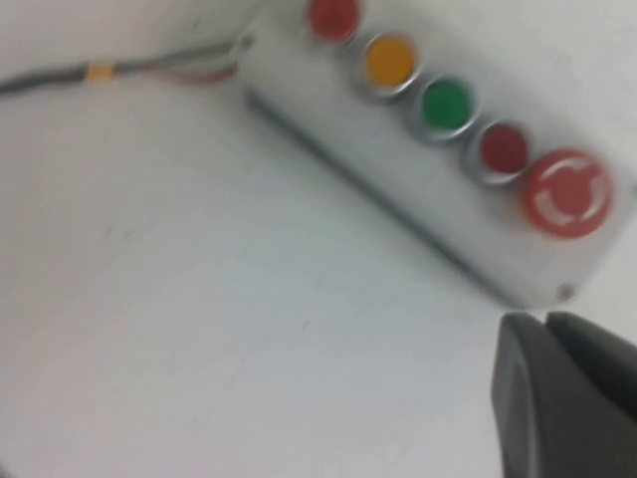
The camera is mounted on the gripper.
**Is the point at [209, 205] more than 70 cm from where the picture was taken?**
No.

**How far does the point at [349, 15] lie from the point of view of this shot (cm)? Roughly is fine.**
28 cm.

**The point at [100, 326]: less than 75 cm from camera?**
Yes.

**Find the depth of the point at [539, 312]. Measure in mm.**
300 mm.

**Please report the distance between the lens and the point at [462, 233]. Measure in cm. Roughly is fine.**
28 cm.

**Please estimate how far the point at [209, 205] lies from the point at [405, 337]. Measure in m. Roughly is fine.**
0.14 m.

